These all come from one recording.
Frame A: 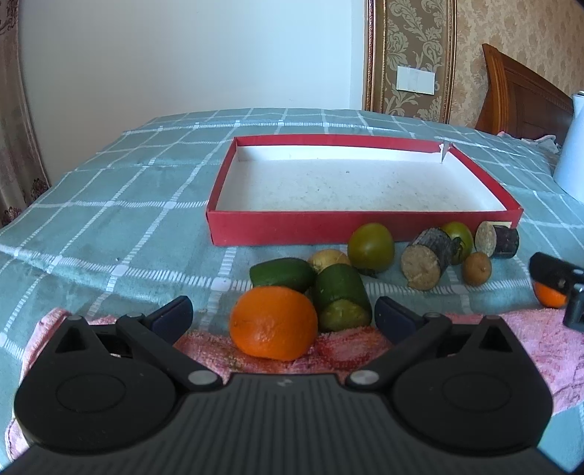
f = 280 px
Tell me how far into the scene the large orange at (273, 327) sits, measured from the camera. 11.8 centimeters
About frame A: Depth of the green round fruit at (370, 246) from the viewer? 18.6 centimeters
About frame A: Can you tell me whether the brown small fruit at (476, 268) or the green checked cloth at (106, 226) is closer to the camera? the brown small fruit
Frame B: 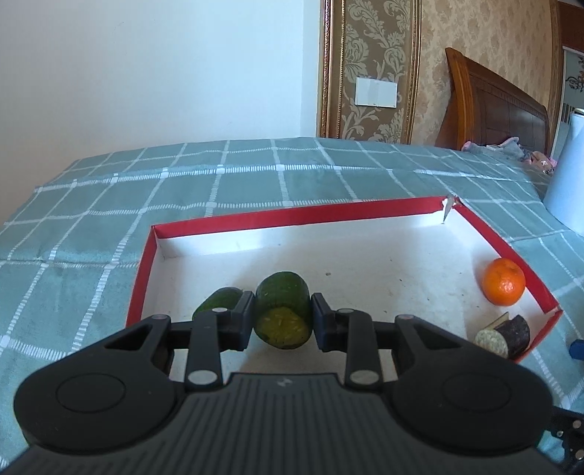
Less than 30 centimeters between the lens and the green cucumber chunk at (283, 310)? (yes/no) yes
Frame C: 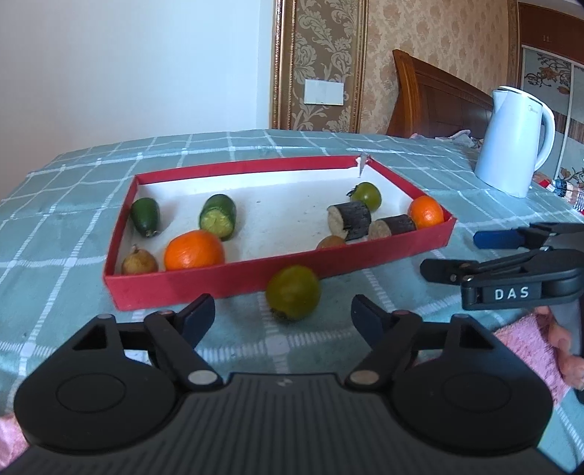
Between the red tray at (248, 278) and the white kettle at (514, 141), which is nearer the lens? the red tray
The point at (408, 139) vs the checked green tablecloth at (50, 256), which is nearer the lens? the checked green tablecloth at (50, 256)
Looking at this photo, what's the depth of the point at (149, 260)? 17.9 centimeters
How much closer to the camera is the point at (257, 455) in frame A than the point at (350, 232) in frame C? 20.3 centimeters
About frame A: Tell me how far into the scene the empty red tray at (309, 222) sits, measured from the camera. 20.6 centimeters
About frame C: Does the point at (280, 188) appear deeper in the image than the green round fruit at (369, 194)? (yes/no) yes
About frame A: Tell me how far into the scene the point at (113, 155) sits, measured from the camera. 42.8 centimeters
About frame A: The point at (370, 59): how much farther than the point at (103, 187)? 41.0 centimeters
